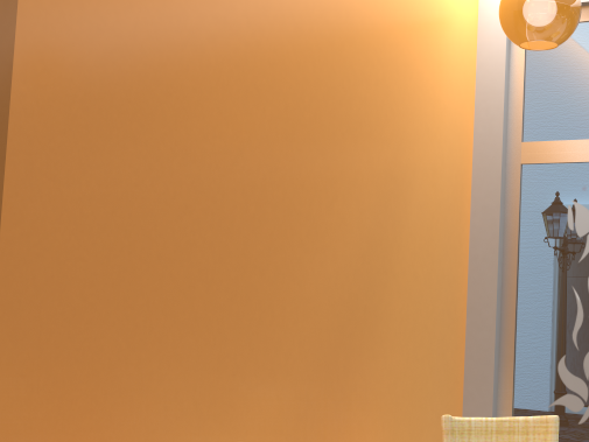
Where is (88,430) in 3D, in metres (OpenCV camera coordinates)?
(-0.74, 0.75, 3.67)

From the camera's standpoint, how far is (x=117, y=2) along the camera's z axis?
3.81 meters

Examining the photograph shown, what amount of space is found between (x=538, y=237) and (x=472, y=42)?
134 centimetres

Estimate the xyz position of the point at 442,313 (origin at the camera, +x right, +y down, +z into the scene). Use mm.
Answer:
(910, 567, 6388)

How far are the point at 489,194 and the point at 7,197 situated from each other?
403 centimetres

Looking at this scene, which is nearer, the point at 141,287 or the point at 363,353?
the point at 141,287

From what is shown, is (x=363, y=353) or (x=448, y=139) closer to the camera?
(x=363, y=353)

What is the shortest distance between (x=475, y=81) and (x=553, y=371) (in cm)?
194

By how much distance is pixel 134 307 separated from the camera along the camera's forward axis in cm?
389

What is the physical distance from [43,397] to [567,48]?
442cm

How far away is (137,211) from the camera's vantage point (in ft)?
12.8

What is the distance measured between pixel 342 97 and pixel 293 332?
4.12ft

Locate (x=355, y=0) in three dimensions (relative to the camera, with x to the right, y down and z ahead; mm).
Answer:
(315, -1149, 5405)

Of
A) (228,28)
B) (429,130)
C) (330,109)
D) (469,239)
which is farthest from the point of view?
(469,239)

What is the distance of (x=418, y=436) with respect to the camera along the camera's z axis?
6.08m

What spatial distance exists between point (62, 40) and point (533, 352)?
4.05 metres

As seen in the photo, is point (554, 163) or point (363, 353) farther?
point (554, 163)

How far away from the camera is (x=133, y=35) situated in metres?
3.89

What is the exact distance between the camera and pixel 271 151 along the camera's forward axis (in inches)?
185

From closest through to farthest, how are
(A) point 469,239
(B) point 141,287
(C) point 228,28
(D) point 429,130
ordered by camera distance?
(B) point 141,287 → (C) point 228,28 → (D) point 429,130 → (A) point 469,239

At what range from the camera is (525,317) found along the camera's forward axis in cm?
660

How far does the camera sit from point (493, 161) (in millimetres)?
6730

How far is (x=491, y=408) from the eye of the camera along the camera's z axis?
656 centimetres
